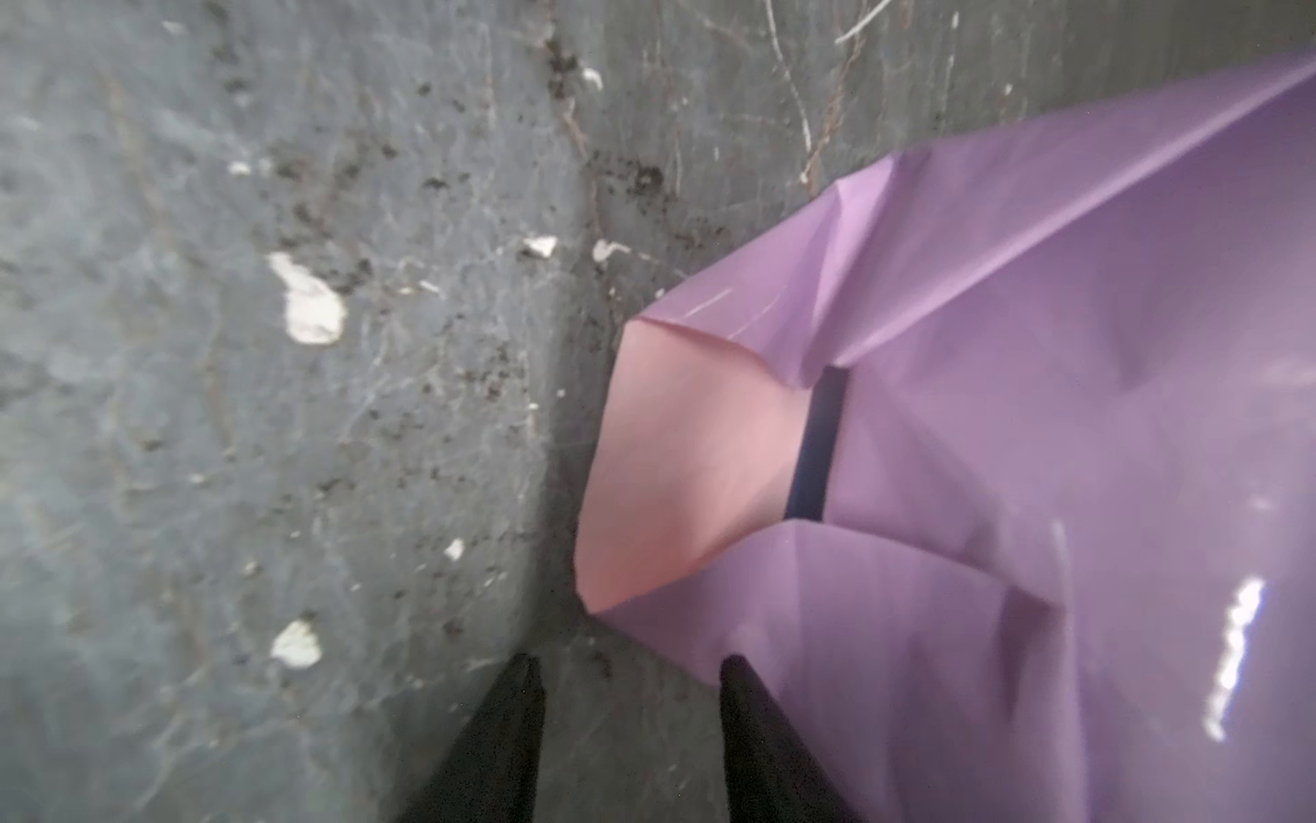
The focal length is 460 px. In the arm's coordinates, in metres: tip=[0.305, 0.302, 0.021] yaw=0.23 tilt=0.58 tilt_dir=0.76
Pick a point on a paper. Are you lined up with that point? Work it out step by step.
Paper: at (1068, 357)
Going straight down, the gripper lands at: (599, 641)
Offset right in the image ≈ 0.050 m
Offset up in the image ≈ 0.061 m
Image right, in the arm's axes = (cos(yaw), sin(yaw)) = (cos(0.23), sin(0.23)) = (0.974, 0.228)
Image up, in the arm's axes = (-sin(yaw), cos(yaw)) = (-0.228, 0.974)
Move = offset right * image right + offset up * image up = 0.050 * (0.974, 0.228) + 0.061 * (-0.228, 0.974) = (0.035, 0.071) m
Target = tip + move = (0.305, 0.302) + (0.035, 0.071) = (0.340, 0.373) m
Length of the move = sqrt(0.035^2 + 0.071^2) = 0.079 m
Lined up (within 0.02 m)? 0.079 >= 0.02, so no
